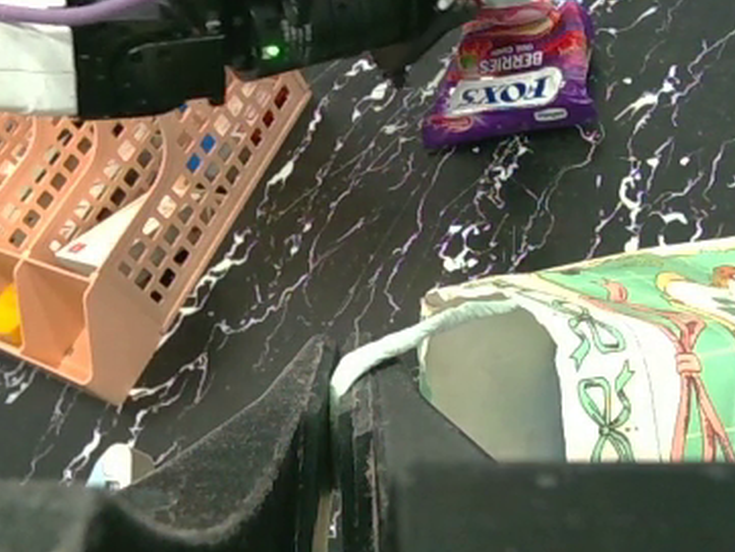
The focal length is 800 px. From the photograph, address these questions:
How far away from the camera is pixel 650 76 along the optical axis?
593mm

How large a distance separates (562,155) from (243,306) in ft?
0.88

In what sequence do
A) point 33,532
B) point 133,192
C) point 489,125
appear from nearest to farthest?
point 33,532 < point 489,125 < point 133,192

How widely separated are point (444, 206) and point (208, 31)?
0.827 feet

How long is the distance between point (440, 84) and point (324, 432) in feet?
1.91

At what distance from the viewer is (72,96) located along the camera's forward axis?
387 mm

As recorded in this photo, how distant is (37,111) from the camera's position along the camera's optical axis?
0.39m

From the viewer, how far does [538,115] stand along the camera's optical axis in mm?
579

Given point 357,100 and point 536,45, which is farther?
point 357,100

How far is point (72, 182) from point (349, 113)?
0.24 m

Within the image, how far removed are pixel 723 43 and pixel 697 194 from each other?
0.14m

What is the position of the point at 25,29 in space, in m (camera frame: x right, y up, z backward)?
(-0.156, 0.113, -0.365)

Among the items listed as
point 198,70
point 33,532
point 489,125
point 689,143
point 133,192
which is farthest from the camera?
point 133,192

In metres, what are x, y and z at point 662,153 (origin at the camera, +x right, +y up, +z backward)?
(0.207, 0.086, -0.554)

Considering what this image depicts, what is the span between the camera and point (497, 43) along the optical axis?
0.61m

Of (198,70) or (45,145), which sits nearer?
(198,70)

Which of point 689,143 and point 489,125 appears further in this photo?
point 489,125

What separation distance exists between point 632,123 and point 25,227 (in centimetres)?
50.9

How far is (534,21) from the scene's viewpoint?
1.957ft

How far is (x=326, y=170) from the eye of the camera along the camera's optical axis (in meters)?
0.67

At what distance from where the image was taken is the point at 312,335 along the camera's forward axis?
583 mm

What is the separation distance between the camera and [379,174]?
2.102 feet

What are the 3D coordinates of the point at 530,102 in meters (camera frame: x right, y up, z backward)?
(0.118, 0.125, -0.574)
